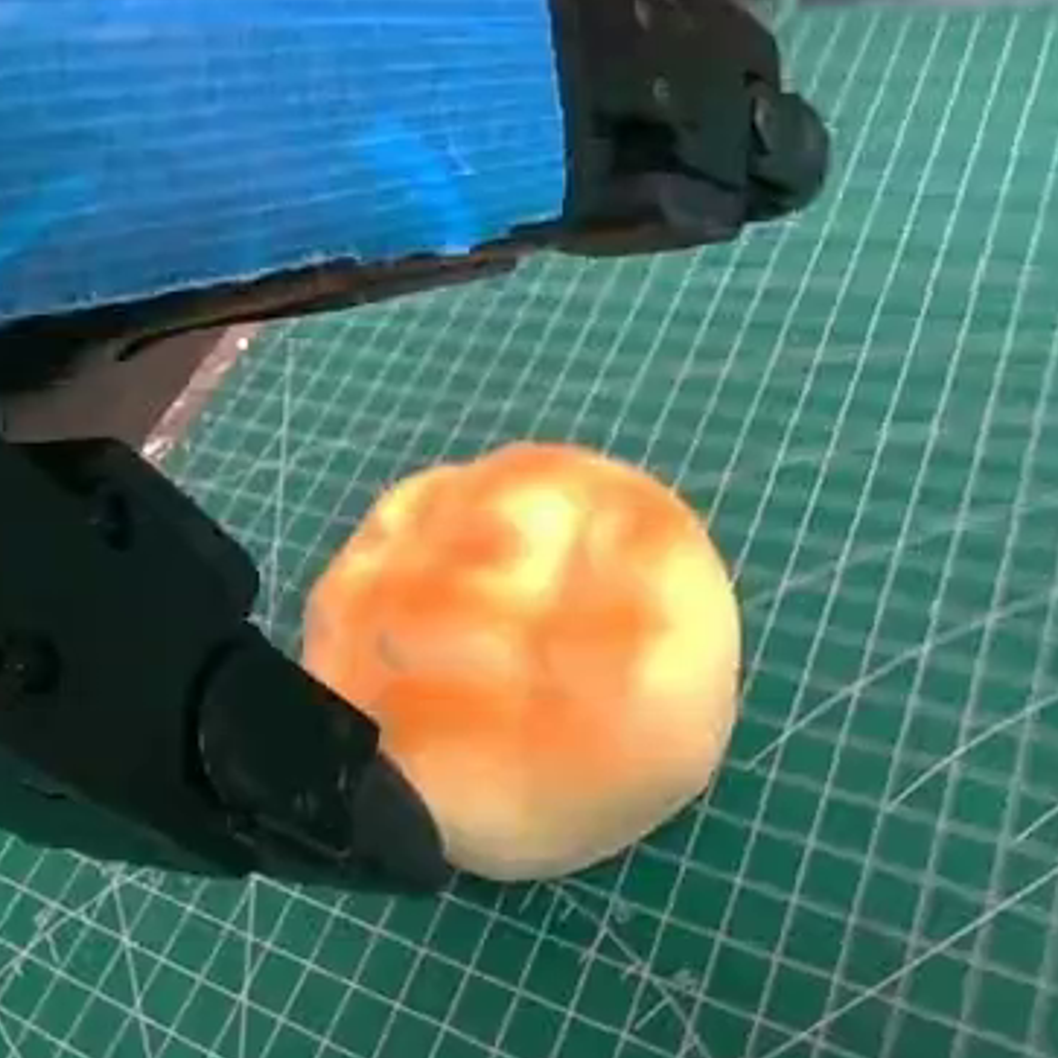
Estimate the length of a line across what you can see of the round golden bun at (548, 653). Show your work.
Real span: about 7.6 cm
Endpoints: (414, 472), (669, 817)
Apparent span = sqrt((669 - 414)^2 + (817 - 472)^2) = 429 px
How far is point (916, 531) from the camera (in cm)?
22.2
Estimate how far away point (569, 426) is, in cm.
26.3
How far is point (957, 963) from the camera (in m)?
0.174
